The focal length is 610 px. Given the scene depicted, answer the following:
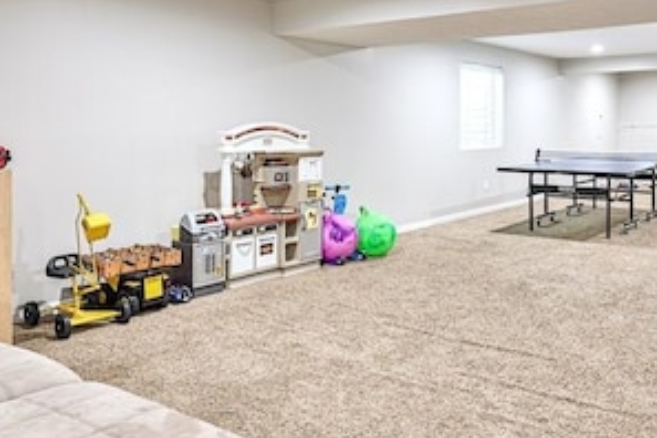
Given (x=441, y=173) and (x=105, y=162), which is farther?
(x=441, y=173)

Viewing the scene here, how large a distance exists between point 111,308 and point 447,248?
119 inches

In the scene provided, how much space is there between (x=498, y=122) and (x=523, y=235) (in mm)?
2587

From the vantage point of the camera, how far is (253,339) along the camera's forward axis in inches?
150

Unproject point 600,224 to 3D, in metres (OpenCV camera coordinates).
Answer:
(3.30, 0.08, 7.02)

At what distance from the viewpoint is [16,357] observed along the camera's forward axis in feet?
8.10

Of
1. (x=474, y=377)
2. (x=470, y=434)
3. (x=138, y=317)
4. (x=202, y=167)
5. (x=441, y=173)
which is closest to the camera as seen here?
(x=470, y=434)

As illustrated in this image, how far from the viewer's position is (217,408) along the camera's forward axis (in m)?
2.95

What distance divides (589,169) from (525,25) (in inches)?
102

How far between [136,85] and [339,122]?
2118 mm

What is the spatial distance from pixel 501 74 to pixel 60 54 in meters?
5.95

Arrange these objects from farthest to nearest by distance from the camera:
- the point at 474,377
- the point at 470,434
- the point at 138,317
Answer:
1. the point at 138,317
2. the point at 474,377
3. the point at 470,434

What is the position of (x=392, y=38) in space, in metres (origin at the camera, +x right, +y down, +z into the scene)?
(0.61, -1.69, 5.57)

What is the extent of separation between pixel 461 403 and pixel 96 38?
3.55m

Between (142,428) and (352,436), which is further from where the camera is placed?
(352,436)

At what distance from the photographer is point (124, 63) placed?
4.79 m

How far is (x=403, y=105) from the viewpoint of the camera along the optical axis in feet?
22.9

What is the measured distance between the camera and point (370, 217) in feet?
19.1

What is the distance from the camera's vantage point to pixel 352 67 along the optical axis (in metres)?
6.36

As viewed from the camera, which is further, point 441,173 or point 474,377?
point 441,173

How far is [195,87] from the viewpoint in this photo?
520 cm

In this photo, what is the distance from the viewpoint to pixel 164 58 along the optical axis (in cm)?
499

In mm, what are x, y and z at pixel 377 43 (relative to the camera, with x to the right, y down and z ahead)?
(497, -1750, 5950)
